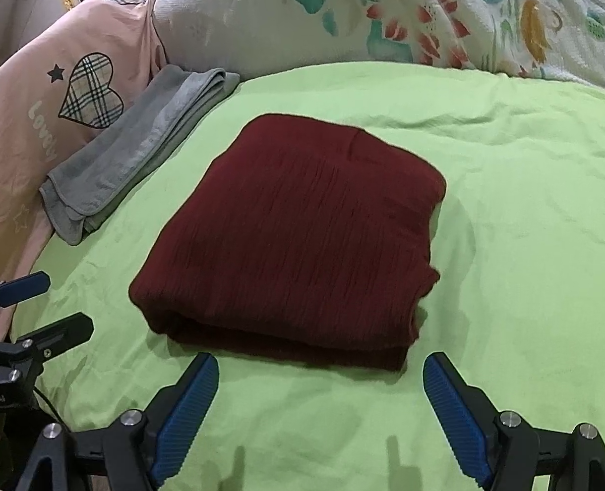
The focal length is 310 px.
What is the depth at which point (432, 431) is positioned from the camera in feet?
0.470

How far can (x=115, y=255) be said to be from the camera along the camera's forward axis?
0.372 metres

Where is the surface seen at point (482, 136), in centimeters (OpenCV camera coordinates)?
(22.0, -14.2, 32.0)

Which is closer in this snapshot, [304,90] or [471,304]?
[471,304]

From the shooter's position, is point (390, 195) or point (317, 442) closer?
point (317, 442)

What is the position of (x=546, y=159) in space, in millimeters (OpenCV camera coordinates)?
(270, -106, 255)

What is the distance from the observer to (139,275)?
222 mm

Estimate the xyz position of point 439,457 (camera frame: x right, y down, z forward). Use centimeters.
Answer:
(7.7, 11.9, 13.1)

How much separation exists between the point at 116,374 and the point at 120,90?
69.8 cm

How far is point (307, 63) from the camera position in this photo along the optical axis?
554mm

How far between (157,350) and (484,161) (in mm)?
388

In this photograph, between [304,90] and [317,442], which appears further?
[304,90]

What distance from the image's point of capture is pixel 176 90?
2.007 ft

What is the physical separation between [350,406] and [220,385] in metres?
0.096

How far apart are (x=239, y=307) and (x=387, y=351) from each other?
4.00 inches

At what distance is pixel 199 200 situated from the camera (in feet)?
0.811

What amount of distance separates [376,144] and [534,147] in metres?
0.199

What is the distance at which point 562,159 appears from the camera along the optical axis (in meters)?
0.243

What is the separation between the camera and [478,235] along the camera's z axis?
0.232 metres

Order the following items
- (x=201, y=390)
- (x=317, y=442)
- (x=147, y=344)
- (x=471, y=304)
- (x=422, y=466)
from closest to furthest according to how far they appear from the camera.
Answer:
(x=201, y=390) < (x=422, y=466) < (x=317, y=442) < (x=471, y=304) < (x=147, y=344)

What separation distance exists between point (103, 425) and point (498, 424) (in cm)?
29.8

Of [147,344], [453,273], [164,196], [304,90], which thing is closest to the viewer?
[453,273]

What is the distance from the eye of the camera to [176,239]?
0.737 ft
